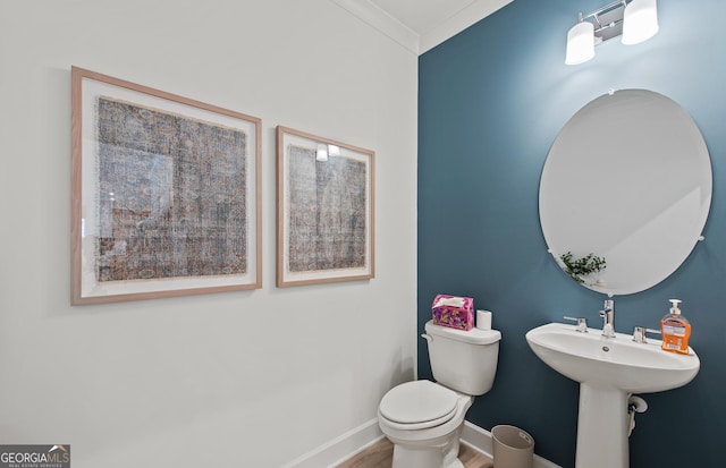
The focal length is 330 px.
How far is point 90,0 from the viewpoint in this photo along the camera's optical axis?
3.79 feet

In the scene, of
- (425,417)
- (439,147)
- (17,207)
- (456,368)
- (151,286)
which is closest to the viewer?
(17,207)

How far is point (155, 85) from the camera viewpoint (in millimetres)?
1288

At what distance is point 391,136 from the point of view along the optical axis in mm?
2203

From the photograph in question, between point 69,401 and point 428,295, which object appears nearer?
point 69,401

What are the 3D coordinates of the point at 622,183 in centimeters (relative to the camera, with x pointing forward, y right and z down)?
(151, 118, -23)

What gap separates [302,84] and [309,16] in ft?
1.23

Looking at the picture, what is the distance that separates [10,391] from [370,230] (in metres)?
1.62

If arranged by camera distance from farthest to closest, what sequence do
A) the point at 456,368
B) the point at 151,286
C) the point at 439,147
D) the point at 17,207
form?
the point at 439,147, the point at 456,368, the point at 151,286, the point at 17,207

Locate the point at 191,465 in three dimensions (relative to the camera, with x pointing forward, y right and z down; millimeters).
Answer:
(1360, -706, 950)

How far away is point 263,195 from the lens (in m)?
1.59

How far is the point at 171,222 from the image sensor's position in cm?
132

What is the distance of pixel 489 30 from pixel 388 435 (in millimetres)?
2284

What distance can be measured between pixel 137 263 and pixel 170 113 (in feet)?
1.97

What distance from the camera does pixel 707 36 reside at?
128 centimetres

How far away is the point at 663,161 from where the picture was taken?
140 cm

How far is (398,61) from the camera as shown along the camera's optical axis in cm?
224

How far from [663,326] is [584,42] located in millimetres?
1234

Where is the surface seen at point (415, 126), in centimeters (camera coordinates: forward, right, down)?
(238, 38, -77)

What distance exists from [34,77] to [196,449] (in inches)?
58.3

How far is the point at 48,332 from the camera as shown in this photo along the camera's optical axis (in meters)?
1.08

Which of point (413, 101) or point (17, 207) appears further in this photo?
point (413, 101)
